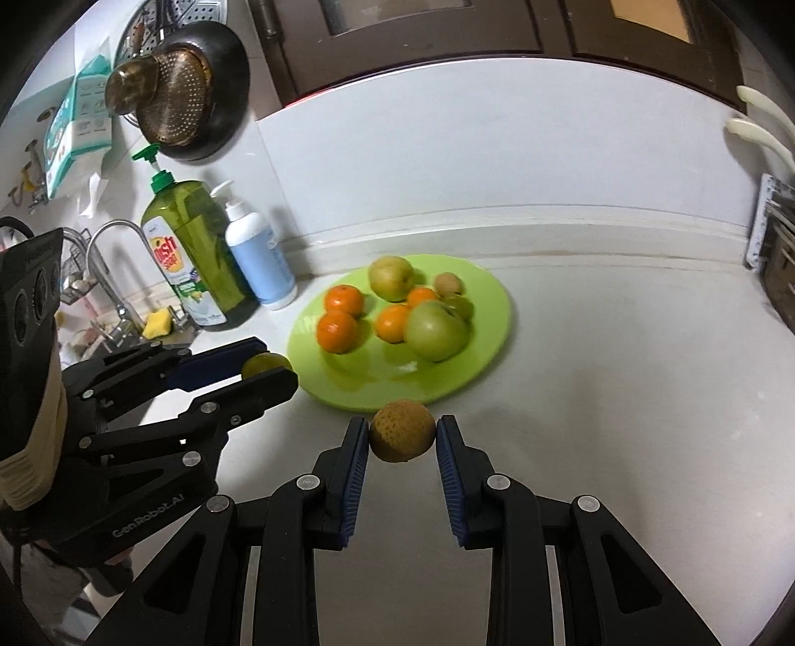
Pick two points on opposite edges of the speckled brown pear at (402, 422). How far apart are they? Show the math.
Physical span ≈ 2.5 cm
Edges: (402, 400), (402, 462)
Span in the image = 462 − 400 = 62 px
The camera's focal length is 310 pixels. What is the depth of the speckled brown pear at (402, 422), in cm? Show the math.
Depth = focal length × physical span / span in the image = 310 × 2.5 / 62 = 12.5 cm
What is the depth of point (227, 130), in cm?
28.7
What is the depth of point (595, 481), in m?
0.157
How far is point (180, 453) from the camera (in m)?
0.083
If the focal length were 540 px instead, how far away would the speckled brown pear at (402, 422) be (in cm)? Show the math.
Depth = focal length × physical span / span in the image = 540 × 2.5 / 62 = 21.8 cm
